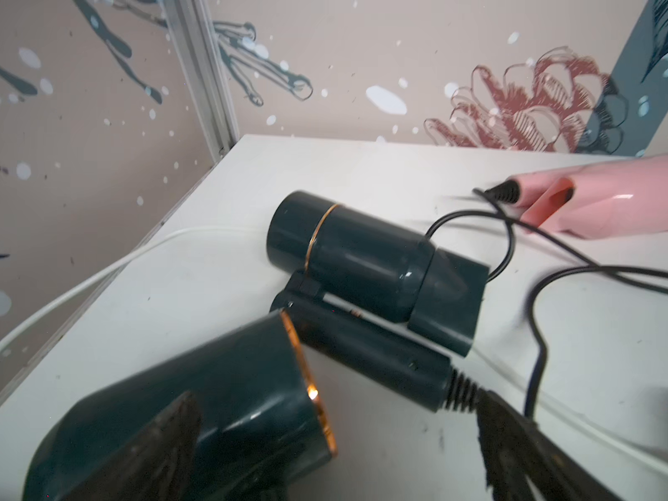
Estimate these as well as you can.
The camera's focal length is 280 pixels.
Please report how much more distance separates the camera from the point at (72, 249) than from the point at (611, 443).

Something like 125 mm.

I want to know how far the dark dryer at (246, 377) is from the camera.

Roughly 124 mm.

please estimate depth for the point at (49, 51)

I'd say 250 mm.

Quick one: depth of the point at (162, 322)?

The camera is 228 mm from the point at (162, 322).

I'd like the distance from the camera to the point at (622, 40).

Somewhere near 328 mm.

